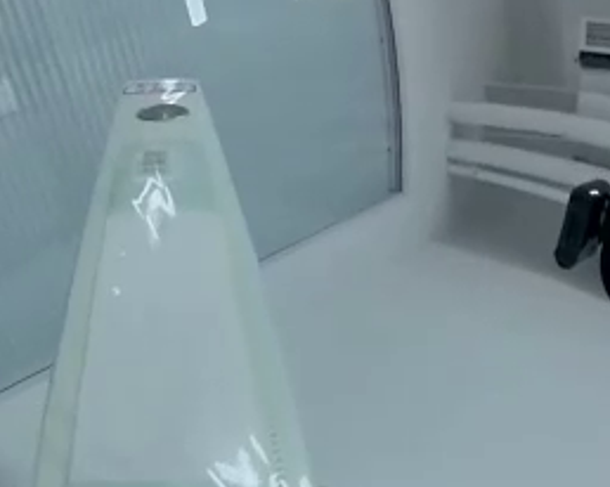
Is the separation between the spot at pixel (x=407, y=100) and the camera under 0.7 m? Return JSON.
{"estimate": false}
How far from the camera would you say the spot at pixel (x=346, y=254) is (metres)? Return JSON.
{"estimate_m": 1.26}
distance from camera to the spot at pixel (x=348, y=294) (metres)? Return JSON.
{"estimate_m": 1.34}
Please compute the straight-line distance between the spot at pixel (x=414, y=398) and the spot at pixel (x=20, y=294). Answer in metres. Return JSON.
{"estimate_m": 0.99}
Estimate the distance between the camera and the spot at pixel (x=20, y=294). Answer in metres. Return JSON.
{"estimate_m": 0.56}
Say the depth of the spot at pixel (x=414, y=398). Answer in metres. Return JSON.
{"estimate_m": 0.92}
